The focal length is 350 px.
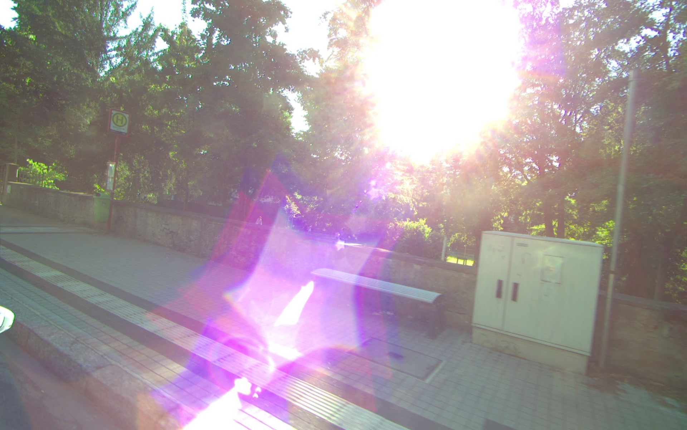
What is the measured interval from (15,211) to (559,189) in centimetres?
1723

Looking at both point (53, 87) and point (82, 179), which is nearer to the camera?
point (53, 87)

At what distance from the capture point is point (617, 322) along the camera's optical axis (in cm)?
370

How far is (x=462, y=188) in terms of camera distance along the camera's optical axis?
6.78 m

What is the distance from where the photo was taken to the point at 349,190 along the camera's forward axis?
61.0 ft

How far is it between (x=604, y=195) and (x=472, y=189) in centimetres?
216

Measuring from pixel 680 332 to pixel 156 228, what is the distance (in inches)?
362

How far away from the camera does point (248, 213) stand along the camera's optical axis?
1114cm

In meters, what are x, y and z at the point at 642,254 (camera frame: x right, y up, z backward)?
(13.82, -1.36, -16.43)

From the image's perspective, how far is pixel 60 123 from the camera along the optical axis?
12057 mm

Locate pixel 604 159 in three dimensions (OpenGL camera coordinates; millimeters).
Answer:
(5638, 1363, -7675)

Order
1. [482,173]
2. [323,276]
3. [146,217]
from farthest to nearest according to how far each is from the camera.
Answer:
1. [146,217]
2. [482,173]
3. [323,276]

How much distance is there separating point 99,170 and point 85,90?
247 cm

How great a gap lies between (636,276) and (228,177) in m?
18.4

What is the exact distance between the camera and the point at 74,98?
38.8 ft

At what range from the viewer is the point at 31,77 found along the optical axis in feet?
41.6

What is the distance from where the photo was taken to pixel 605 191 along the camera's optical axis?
6243 mm

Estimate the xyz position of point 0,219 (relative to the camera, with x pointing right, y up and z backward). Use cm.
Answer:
(-1015, 15, -1042)

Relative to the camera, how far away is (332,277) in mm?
4903

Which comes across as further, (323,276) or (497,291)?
(323,276)

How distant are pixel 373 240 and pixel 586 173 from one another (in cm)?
510

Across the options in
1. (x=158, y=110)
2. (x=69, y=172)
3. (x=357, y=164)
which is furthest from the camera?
(x=357, y=164)

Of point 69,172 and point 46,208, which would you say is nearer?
point 46,208
